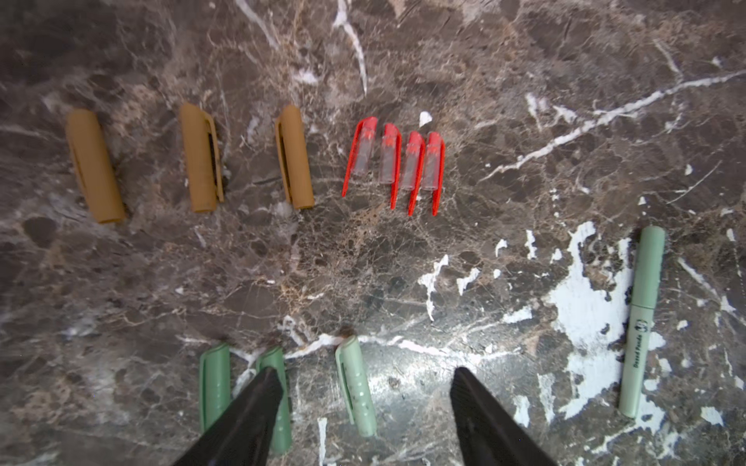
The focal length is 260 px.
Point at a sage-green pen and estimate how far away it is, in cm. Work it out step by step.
Position in the image: (654, 235)
Edges: (628, 416), (653, 226)
Span in the image = √((653 − 628)² + (416 − 226)²) = 192 px
Physical span ≈ 13.8 cm
Depth = focal length × physical span / span in the image = 260 × 13.8 / 192 = 18.7 cm
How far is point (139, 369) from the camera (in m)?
0.16
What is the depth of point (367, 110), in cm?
17.6
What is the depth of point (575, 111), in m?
0.20
